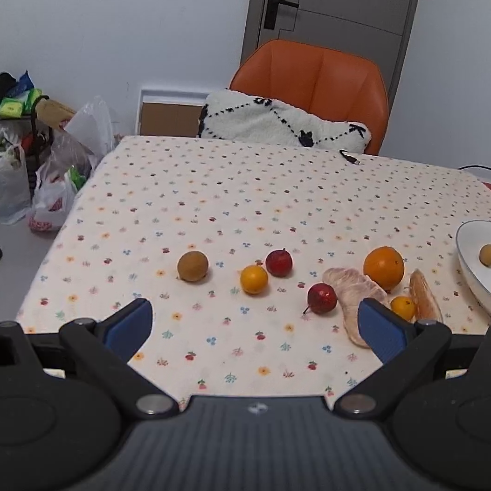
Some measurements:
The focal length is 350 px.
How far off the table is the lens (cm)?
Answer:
It's 21.7 cm up.
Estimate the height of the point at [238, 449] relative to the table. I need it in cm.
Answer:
Its height is 16.0 cm.
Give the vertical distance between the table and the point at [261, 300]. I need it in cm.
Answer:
It's 0.0 cm up.
